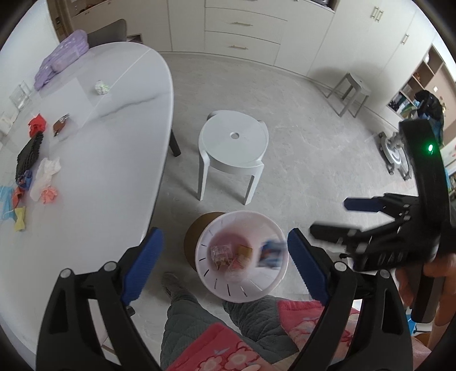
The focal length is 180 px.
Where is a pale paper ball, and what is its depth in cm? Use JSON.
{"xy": [102, 86], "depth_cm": 29.3}
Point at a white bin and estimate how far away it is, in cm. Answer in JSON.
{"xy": [242, 288], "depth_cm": 46.9}
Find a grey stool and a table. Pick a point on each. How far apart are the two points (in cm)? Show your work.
Grey stool: at (234, 142), depth ≈ 66.2 cm
Table: at (113, 159), depth ≈ 25.7 cm
Gap in the image plane ≈ 25.8 cm
Depth gap = 66.2 − 25.7 = 40.5 cm
Total distance = √(gap in the image plane² + depth gap²) = √(25.8² + 40.5²) = 48.0 cm
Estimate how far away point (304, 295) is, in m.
0.848
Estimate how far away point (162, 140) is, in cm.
27.7
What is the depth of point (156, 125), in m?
0.286
